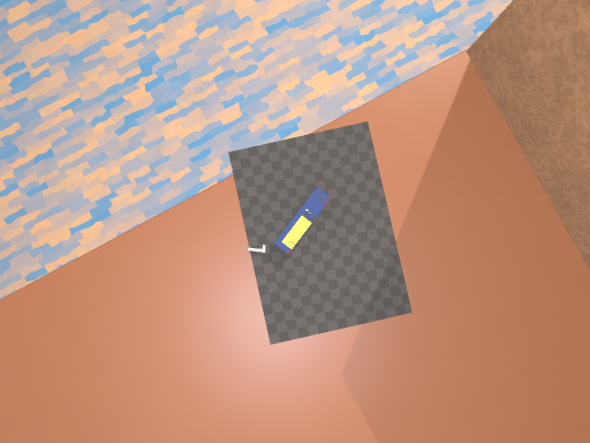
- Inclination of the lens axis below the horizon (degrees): 88
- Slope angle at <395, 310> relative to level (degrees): 1
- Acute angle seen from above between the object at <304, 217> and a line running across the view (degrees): 53
